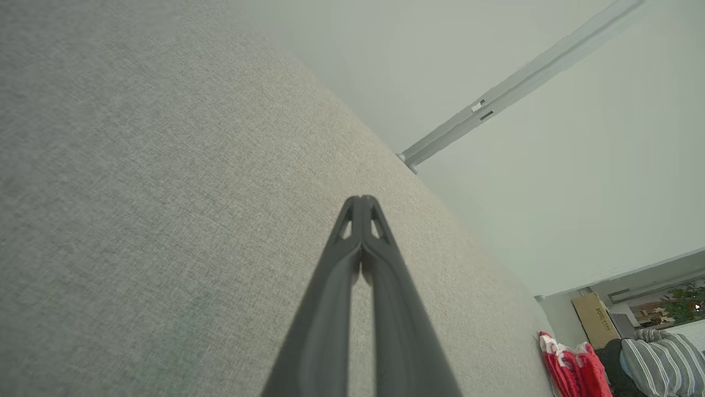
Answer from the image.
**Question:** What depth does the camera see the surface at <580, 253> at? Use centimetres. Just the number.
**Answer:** 95.5

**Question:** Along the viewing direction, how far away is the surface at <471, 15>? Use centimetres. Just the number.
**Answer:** 55.2

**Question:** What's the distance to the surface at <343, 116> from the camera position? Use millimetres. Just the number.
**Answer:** 352

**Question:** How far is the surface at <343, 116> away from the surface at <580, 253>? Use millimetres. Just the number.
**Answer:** 1093

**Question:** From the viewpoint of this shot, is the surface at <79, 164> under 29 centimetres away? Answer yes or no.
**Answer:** yes

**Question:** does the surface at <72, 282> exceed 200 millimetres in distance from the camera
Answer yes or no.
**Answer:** no

